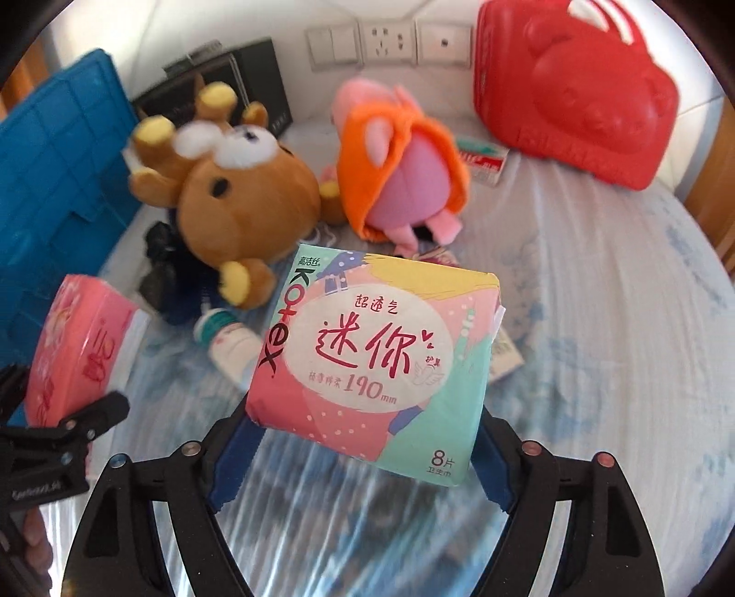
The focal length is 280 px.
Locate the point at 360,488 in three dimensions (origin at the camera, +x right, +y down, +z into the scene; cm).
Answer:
(-0.1, 10.4, 14.6)

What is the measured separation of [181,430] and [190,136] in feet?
0.772

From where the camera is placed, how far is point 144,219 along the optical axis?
324 mm

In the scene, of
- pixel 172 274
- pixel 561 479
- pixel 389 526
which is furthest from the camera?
pixel 172 274

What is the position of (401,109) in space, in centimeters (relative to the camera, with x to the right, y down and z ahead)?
(2.5, -13.1, 14.5)

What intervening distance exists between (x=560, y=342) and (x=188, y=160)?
323 millimetres

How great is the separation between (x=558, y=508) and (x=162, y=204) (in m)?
0.369

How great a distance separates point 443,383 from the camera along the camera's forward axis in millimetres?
81

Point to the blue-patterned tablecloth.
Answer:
[620,298]

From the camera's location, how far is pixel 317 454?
0.522 ft

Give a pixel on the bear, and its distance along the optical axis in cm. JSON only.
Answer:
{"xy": [247, 201], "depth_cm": 16.6}

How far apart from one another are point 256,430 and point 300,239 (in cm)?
16.3

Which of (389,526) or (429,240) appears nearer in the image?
(389,526)

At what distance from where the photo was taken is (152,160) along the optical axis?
15.5 centimetres

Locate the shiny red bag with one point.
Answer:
(578, 86)

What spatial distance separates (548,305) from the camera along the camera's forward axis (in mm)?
190

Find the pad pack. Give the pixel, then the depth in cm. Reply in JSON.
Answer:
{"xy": [373, 362], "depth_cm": 8.8}

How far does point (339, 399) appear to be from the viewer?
8.7 centimetres

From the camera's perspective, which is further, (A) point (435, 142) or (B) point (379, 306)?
(A) point (435, 142)

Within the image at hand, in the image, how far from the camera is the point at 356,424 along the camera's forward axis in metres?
0.084

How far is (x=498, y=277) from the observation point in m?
0.207
